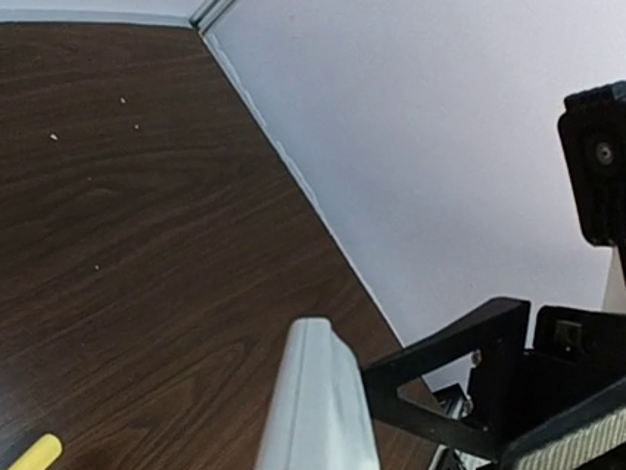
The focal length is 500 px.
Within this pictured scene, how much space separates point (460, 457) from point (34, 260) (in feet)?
1.92

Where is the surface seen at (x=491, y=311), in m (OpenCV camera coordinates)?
(0.067, 0.028, 0.177)

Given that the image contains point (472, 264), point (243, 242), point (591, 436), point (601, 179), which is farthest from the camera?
point (472, 264)

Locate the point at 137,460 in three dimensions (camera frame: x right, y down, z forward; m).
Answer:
(-0.133, 0.167, 0.329)

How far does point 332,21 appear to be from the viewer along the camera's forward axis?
2.179 ft

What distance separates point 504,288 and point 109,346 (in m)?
0.51

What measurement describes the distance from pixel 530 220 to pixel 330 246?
0.895ft

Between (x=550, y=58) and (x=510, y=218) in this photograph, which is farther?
(x=510, y=218)

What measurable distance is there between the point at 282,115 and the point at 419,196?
24.0 cm

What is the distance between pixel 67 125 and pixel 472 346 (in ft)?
1.39

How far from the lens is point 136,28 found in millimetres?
591

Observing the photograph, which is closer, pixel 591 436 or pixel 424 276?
pixel 591 436

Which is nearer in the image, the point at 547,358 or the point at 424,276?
the point at 547,358

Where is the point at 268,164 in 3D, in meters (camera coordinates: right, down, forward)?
(-0.059, -0.095, 0.661)

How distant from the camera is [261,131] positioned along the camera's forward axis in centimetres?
68.7

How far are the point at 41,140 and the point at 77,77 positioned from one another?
108 mm

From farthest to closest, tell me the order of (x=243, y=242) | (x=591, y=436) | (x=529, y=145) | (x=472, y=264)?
1. (x=472, y=264)
2. (x=529, y=145)
3. (x=243, y=242)
4. (x=591, y=436)

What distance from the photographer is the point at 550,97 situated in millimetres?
561

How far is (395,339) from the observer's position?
67.8cm

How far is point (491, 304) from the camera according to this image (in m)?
0.19

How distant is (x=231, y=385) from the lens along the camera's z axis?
435 millimetres

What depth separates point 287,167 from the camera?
0.69 metres

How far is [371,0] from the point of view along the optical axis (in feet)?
2.07
